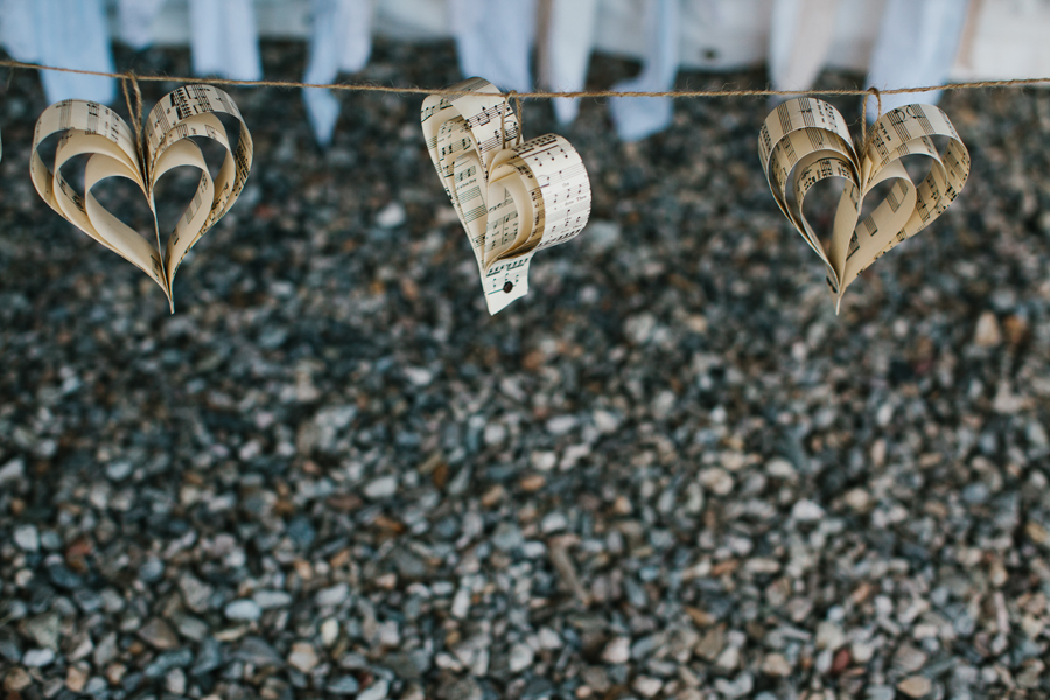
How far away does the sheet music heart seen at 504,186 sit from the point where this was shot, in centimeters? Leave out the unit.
47.7
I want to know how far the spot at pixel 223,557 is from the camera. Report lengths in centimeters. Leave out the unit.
70.6
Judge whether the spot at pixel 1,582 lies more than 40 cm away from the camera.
Yes.
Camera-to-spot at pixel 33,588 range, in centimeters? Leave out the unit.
67.6
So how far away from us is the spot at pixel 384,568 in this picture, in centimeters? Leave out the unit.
71.2
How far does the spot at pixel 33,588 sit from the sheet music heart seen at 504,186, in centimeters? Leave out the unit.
40.7
